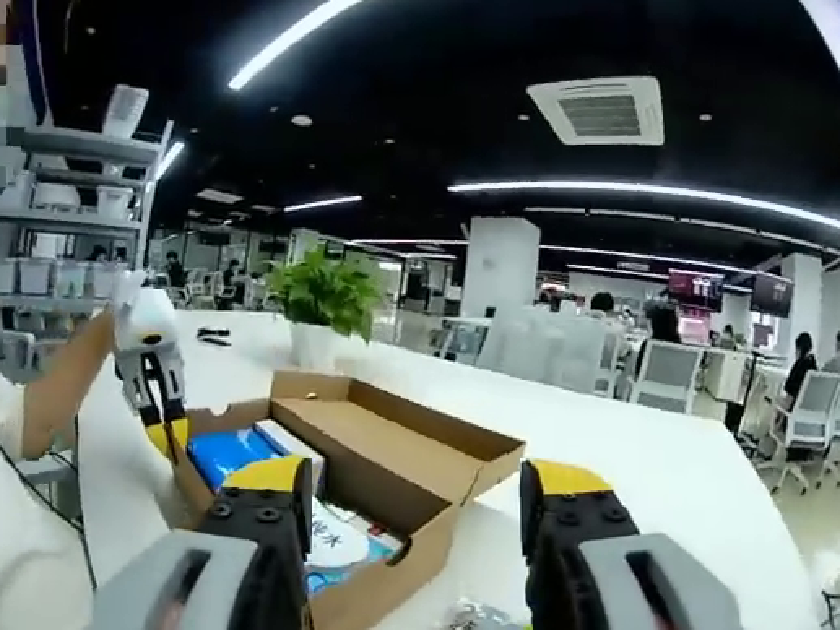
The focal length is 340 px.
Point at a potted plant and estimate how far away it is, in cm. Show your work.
Location: (329, 301)
Edges: (291, 324), (376, 284)
Size in pixels = √((376 - 291)² + (324 - 284)²) = 94 px
True size ≈ 26.6 cm
Distance = focal length × true size / size in pixels = 340 × 26.6 / 94 = 96.2 cm
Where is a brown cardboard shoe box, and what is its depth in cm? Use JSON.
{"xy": [407, 463], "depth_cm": 32.4}
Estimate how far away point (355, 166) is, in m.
4.250
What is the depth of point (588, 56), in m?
1.570
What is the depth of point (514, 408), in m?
0.798
